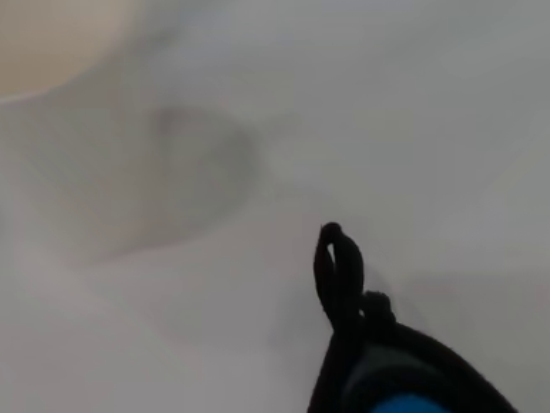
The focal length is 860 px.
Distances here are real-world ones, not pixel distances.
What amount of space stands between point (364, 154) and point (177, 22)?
4.77 inches

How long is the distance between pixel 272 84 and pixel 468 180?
0.090 metres

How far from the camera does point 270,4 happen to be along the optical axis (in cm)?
37.1

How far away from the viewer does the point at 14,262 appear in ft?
0.965

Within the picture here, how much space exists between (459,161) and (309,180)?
0.165ft

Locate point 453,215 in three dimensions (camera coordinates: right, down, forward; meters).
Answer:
(0.056, 0.003, 0.276)

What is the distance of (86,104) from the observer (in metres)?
0.240

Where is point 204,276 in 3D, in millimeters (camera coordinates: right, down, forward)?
(-23, 23, 276)

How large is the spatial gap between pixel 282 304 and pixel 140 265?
0.170ft

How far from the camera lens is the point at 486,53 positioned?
1.070 feet

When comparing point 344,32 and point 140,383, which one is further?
point 344,32

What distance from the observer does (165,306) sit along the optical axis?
0.888ft

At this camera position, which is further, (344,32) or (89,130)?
(344,32)

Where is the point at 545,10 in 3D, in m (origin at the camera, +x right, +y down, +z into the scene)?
(0.104, -0.076, 0.338)

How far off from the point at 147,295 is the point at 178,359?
0.091 ft

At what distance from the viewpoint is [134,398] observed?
0.822 ft

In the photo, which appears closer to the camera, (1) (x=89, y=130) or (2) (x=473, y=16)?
(1) (x=89, y=130)

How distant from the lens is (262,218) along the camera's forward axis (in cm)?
28.9

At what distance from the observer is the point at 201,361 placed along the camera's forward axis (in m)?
0.255

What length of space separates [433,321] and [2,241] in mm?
152

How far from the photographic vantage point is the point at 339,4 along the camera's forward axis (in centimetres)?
36.3
